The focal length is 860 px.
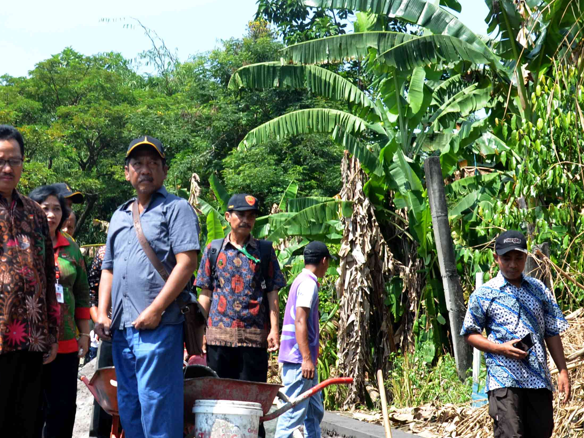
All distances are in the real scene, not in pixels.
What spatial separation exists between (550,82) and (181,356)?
18.5 ft

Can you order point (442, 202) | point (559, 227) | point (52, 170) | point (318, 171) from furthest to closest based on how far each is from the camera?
point (52, 170) > point (318, 171) > point (442, 202) > point (559, 227)

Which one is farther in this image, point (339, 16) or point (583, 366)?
point (339, 16)

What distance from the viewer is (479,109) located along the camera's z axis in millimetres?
12155

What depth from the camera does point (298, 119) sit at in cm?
1253

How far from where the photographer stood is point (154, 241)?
4.72 m

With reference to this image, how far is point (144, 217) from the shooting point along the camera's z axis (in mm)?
4800

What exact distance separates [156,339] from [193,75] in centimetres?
2844

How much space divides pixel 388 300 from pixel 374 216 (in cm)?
114

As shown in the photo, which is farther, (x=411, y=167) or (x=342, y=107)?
(x=342, y=107)

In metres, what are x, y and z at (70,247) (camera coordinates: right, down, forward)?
(-1.54, 0.19, 5.89)

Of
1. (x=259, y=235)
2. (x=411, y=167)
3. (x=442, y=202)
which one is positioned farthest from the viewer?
(x=259, y=235)

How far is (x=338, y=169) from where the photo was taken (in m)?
21.4

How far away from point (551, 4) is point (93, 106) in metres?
22.6

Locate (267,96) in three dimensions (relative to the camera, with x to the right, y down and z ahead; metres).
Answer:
(-0.69, -3.37, 24.19)

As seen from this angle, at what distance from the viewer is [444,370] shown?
10769 mm

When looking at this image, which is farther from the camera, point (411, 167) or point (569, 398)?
point (411, 167)

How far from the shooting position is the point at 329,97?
12663 millimetres

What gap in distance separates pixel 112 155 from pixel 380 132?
2046cm

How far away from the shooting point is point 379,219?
11826mm

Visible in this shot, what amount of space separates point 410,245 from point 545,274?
387 cm

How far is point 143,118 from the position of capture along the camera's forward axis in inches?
1137

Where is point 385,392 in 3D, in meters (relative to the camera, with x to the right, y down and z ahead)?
(0.69, 1.28, 6.34)
